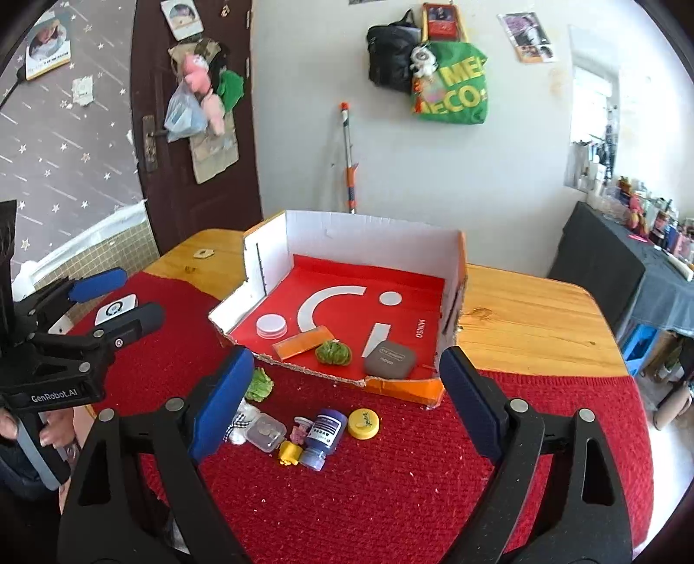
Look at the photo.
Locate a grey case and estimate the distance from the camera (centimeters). column 389, row 357, 27 centimeters
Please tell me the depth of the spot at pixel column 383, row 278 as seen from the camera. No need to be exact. Roughly 42 centimeters.
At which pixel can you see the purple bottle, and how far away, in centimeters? column 325, row 436, 20 centimeters
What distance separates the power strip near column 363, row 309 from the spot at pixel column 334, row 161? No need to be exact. I can't see the power strip here.
